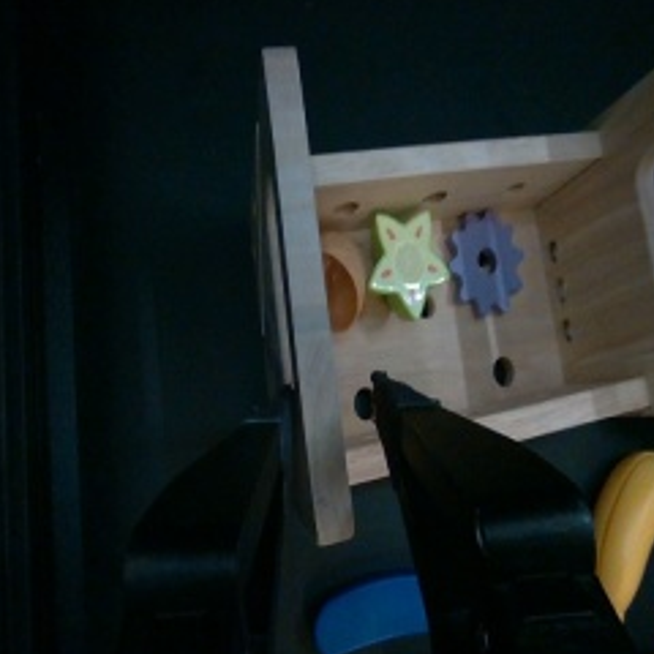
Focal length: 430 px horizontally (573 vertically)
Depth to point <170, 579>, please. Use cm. 6.9 cm.
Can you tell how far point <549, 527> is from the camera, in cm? 7.2 cm.
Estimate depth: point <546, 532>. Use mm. 71 mm.
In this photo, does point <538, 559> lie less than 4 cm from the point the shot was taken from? No.
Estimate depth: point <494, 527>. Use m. 0.072 m.
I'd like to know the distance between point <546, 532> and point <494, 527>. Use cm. 0.9 cm.
